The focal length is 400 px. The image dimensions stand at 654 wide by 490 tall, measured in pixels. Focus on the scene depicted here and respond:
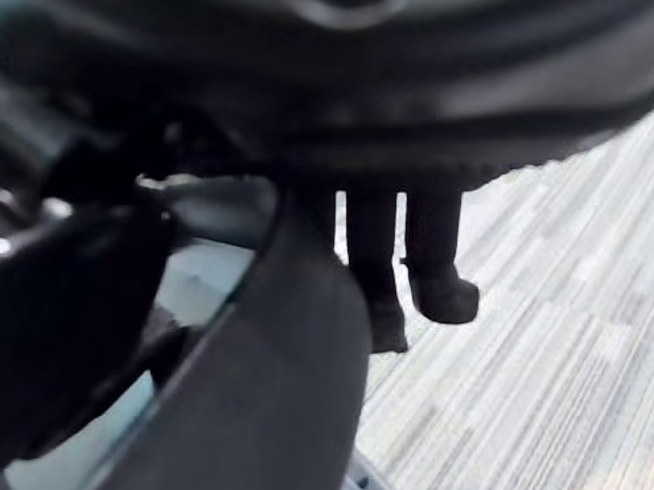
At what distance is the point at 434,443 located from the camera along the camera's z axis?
66.0cm

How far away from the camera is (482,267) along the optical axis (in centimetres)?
92.8

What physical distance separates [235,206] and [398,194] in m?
0.037

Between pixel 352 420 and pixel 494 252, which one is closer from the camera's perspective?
pixel 352 420

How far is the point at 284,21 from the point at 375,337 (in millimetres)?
81

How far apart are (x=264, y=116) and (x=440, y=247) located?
8.3 cm

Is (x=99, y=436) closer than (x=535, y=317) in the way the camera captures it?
Yes

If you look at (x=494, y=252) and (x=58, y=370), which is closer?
(x=58, y=370)

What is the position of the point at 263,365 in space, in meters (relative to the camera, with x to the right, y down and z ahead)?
(-0.009, 0.018, 0.057)

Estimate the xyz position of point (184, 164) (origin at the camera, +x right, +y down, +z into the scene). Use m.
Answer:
(-0.023, -0.013, 0.065)

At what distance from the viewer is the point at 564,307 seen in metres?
0.780

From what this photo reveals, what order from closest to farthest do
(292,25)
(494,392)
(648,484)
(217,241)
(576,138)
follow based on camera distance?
(292,25) → (576,138) → (217,241) → (648,484) → (494,392)

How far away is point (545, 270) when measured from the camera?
0.866 meters

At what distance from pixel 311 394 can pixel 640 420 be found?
2.455 feet

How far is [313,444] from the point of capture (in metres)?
0.059

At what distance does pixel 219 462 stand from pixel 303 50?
0.052 metres

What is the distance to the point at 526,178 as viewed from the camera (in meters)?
1.127

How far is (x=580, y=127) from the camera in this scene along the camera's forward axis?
0.064m

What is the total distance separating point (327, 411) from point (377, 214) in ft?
0.181

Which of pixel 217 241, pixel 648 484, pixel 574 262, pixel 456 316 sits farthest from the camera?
pixel 574 262

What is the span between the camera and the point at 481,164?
0.071 meters

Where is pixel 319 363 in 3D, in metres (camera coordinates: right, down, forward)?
(-0.001, 0.020, 0.066)

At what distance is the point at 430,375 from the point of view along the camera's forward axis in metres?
0.761
